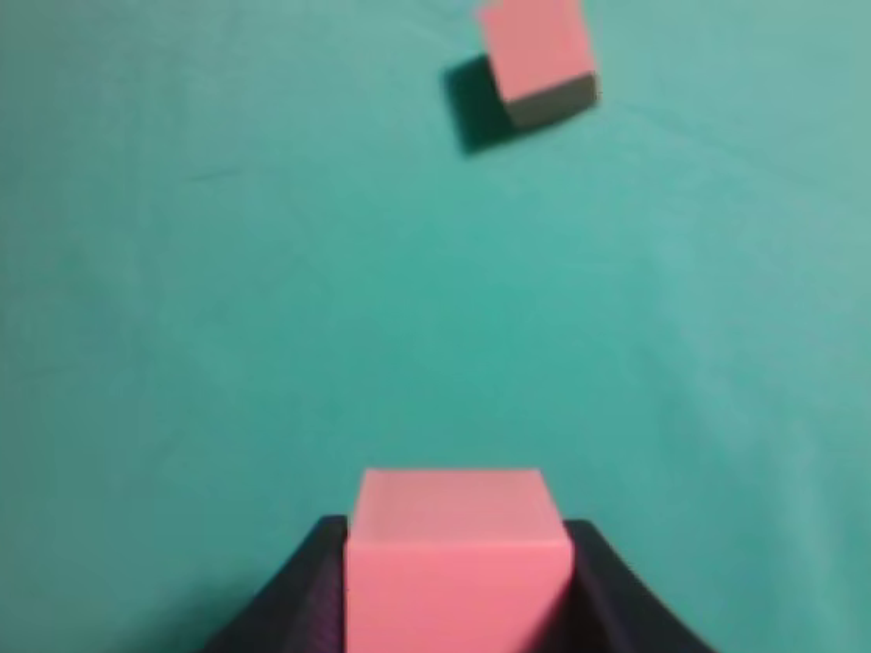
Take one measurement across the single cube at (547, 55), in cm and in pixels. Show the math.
Physical size ≈ 3.0 cm
Opposite edges: (492, 69), (590, 45)
Size in the image = sqrt((590 - 492)^2 + (69 - 45)^2) = 101 px
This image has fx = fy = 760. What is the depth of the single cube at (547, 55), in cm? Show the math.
Distance from the camera = focal length * physical size / size in the image = 760 * 3.0 / 101 = 22.6 cm
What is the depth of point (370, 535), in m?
0.10
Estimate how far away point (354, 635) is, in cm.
10.2
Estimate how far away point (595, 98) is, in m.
0.25
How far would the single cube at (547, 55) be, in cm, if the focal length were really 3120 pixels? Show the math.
Distance from the camera = focal length * physical size / size in the image = 3120 * 3.0 / 101 = 92.7 cm
